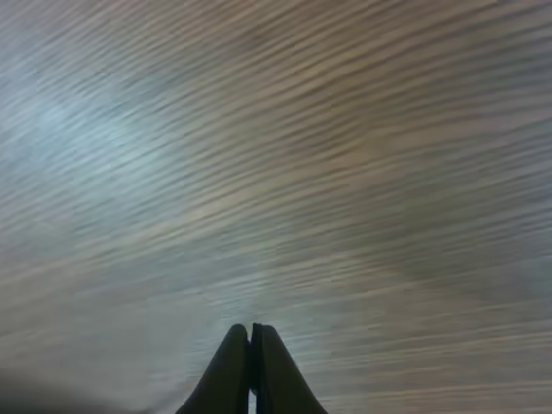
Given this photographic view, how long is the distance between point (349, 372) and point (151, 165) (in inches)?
4.36

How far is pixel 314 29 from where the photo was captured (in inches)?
4.23

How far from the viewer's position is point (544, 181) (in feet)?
0.367

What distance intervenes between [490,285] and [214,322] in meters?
0.102

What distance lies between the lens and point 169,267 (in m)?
0.147

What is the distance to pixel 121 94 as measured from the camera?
0.407 ft

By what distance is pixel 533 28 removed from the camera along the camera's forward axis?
99mm

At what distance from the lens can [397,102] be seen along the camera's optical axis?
11.1 cm

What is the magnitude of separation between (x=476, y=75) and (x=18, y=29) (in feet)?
0.481

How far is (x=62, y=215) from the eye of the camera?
5.79 inches

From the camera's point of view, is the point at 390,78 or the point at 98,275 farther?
the point at 98,275

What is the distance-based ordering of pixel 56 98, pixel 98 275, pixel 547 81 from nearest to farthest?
pixel 547 81
pixel 56 98
pixel 98 275

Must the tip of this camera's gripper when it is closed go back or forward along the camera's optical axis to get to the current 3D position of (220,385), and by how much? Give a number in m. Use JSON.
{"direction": "back", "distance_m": 0.033}

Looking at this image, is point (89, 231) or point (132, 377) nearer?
point (89, 231)

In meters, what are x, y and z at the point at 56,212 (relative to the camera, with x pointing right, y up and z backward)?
(-0.090, -0.002, -0.147)

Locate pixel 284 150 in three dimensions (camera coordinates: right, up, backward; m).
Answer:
(0.003, 0.018, -0.122)

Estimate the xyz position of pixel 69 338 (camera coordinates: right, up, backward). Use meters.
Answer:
(-0.099, -0.063, -0.173)

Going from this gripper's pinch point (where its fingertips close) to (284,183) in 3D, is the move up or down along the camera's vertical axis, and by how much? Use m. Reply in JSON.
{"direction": "up", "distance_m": 0.042}

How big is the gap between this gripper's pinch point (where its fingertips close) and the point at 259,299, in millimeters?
50

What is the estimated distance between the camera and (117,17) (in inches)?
4.54

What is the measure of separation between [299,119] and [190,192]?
4.7 cm

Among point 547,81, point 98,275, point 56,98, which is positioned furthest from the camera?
point 98,275

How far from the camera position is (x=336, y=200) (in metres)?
0.125

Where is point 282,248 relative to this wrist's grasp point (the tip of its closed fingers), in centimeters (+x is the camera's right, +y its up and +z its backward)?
(0.8, 1.9, -4.0)

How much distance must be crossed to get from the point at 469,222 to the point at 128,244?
0.404 ft

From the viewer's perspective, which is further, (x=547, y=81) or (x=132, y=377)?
(x=132, y=377)

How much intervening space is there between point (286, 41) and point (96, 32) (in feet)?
0.208
